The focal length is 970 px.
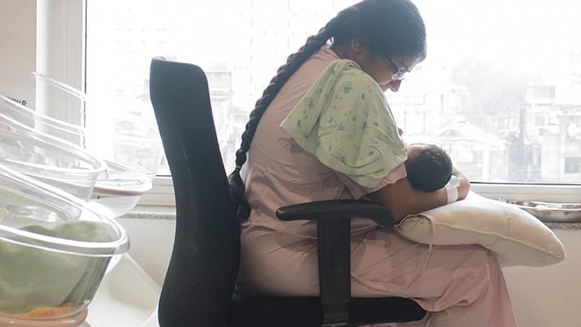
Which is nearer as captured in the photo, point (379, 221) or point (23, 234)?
point (23, 234)

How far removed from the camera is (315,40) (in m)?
2.41

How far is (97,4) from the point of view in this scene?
3174 mm

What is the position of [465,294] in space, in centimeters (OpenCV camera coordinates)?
(42, 31, 230)

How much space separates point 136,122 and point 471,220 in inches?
39.8

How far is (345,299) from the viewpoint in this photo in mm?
2203

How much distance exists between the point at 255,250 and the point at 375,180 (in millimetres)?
339

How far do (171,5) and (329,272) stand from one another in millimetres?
1307

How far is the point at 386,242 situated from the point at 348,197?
0.46ft

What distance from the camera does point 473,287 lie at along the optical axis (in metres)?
2.30

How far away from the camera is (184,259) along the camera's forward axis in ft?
7.27

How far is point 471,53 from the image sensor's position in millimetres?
3039

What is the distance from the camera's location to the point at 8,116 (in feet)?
8.14

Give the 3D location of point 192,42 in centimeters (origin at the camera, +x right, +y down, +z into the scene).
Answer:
(-31, -39, 315)

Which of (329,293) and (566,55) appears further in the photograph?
(566,55)

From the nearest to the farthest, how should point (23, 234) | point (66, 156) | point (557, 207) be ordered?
point (23, 234) < point (66, 156) < point (557, 207)

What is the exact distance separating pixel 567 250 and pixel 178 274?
4.13ft

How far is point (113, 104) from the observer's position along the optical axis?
2.87 metres

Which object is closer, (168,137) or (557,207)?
(168,137)

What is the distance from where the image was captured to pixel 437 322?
7.71 ft

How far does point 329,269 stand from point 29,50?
1.32 meters

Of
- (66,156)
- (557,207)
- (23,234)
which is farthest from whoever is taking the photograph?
(557,207)

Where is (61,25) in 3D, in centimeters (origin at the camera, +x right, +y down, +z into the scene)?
(-73, -44, 314)
